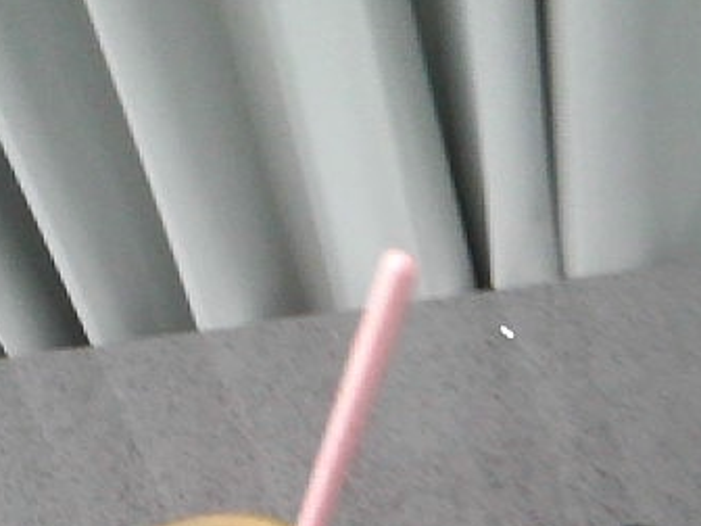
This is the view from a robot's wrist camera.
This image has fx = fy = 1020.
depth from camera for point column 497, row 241 61.9 centimetres
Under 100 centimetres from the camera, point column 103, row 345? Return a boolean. true
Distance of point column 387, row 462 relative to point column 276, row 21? 25.4 centimetres
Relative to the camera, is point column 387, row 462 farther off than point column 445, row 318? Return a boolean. false
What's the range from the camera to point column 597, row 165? 58.4 centimetres
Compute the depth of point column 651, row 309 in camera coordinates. 56.9 centimetres
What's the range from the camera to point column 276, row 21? 58.6 centimetres
